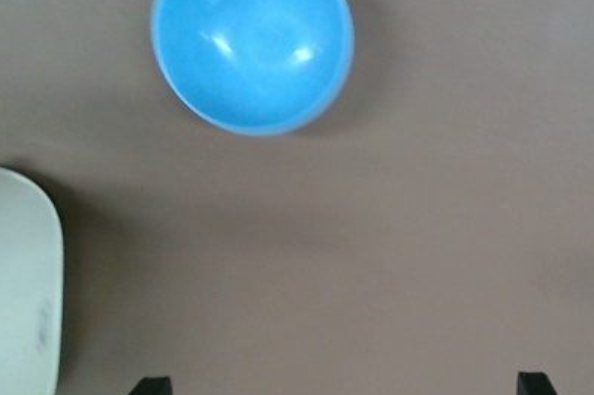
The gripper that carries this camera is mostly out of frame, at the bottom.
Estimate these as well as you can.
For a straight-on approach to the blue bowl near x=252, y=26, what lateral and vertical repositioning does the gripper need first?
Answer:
Left 90 millimeters, up 144 millimeters.
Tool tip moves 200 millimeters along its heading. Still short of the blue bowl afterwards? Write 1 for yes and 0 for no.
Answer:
1
